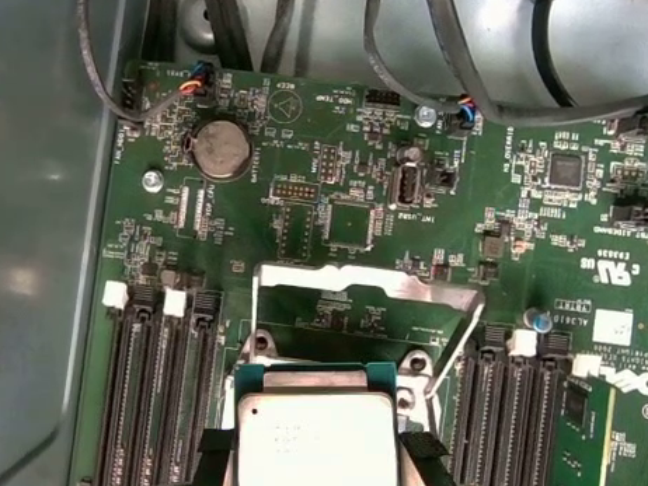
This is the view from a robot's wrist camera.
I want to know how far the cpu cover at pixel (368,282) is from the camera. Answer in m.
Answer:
about 0.192 metres
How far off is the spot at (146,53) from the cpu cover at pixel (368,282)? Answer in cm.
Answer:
about 12.2 centimetres
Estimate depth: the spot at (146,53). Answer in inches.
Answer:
about 8.2 inches
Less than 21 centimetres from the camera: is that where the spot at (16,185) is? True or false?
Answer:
true
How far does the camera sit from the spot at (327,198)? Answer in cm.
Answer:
about 19.8 centimetres
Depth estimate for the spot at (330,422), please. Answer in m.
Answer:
about 0.147 metres
